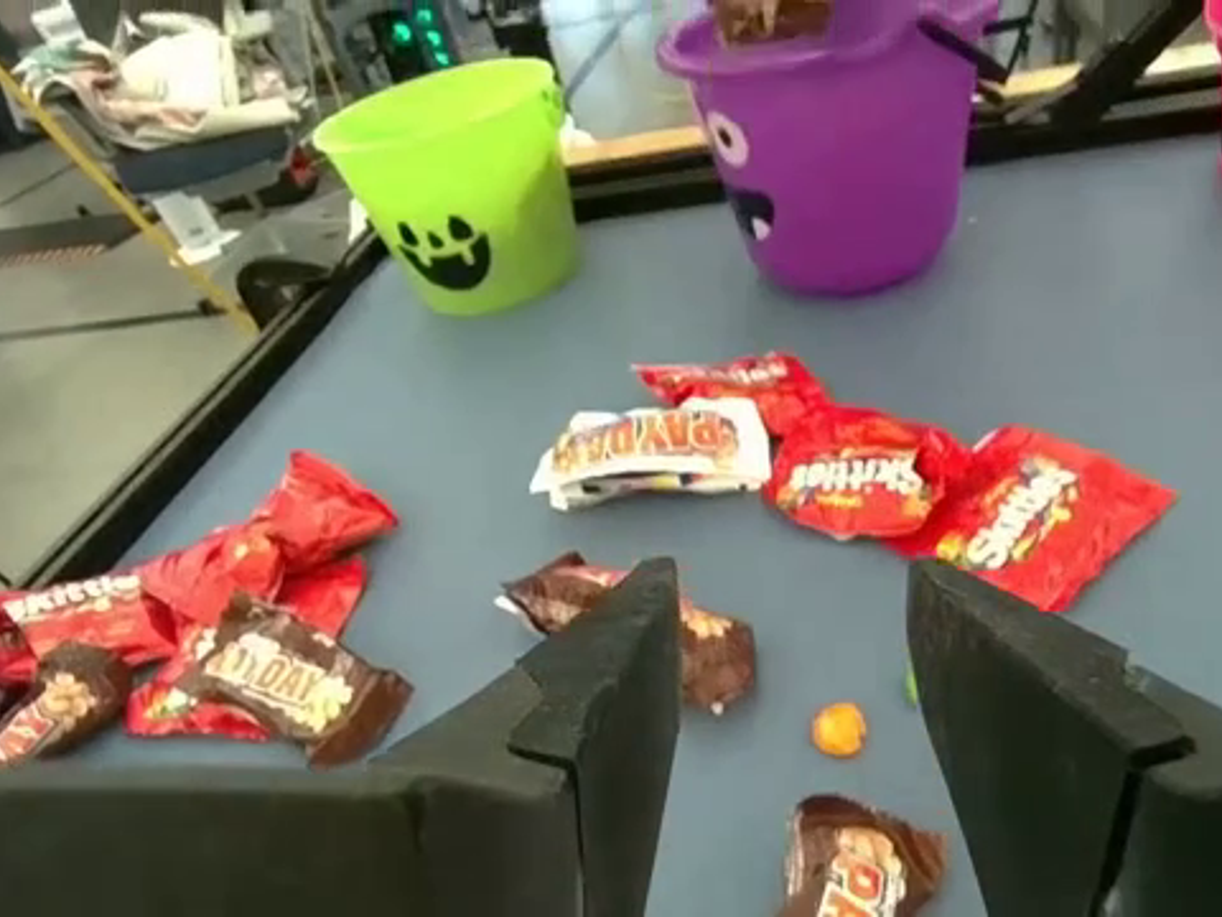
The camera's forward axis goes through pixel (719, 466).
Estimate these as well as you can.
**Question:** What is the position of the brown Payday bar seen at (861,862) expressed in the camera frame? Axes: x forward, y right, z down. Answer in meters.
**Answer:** [0.200, 0.035, 0.096]

